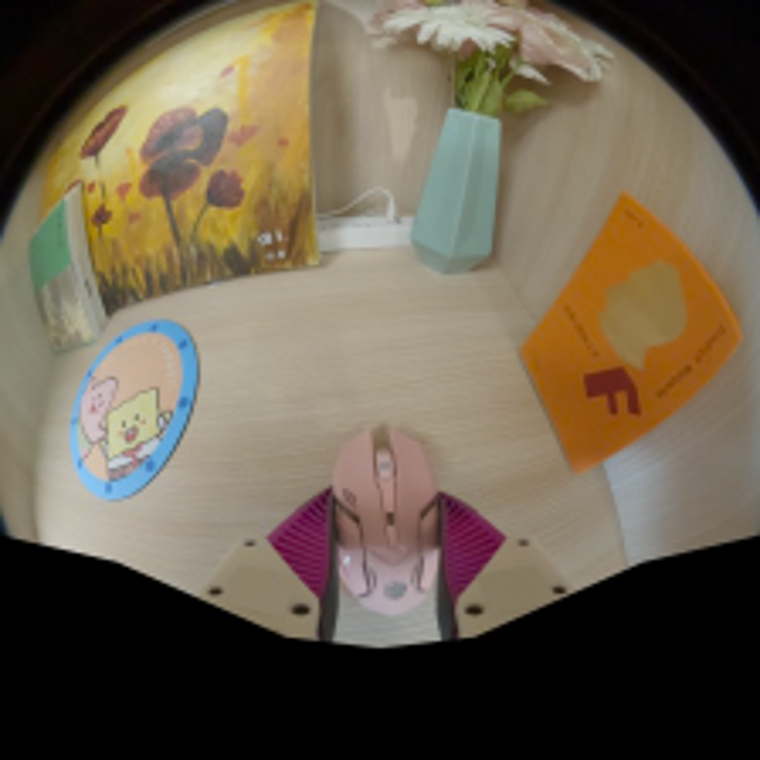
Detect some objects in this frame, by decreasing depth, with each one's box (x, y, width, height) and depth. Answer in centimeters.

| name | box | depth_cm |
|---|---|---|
| white power strip | [316, 217, 98, 34] | 33.3 |
| teal vase | [411, 109, 91, 166] | 26.4 |

